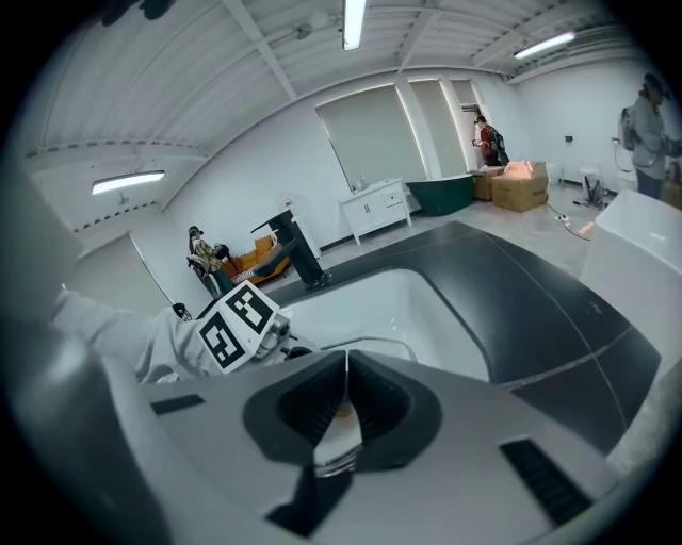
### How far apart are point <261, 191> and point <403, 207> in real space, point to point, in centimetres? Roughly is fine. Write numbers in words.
Two hundred fifty centimetres.

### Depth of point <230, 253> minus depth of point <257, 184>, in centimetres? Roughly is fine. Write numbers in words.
Fifty-six centimetres.

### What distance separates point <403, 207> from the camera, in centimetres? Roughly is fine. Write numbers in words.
Two hundred thirty-eight centimetres.

